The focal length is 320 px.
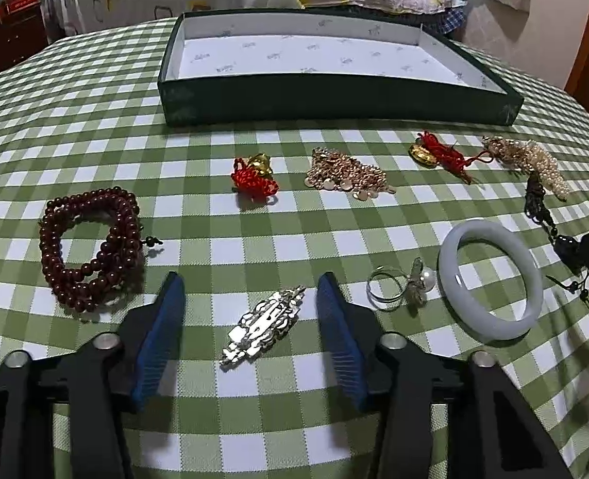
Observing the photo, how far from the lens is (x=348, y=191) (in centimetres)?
17.2

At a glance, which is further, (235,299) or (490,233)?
(490,233)

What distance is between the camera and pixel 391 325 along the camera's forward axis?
12.6 cm

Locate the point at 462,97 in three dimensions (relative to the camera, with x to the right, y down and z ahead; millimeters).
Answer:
(145, -111, 219)

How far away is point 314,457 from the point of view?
3.62 inches

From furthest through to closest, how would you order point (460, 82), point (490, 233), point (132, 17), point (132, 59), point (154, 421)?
point (132, 17) > point (460, 82) > point (132, 59) > point (490, 233) > point (154, 421)

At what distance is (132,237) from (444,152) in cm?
19.4

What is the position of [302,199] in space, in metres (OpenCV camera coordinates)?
(0.004, -0.020, 0.164)

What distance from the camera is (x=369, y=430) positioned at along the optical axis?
9.9 cm

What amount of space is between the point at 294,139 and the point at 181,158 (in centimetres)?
7.2

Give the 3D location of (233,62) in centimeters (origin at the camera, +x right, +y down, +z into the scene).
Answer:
(-5.5, -16.6, 26.2)

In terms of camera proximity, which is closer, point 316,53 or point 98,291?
point 98,291

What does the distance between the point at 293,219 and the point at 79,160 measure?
0.466 ft

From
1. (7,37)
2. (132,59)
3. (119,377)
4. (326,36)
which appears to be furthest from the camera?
(7,37)

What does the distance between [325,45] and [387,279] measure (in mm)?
297

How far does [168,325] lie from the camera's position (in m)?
0.096

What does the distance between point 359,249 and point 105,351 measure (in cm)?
11.5

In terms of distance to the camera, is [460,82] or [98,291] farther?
[460,82]

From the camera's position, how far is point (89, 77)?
23.9 centimetres

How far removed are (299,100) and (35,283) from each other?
0.191m

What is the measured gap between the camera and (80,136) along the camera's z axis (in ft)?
0.590

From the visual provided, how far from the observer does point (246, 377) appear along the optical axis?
108mm

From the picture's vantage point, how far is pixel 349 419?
102 millimetres
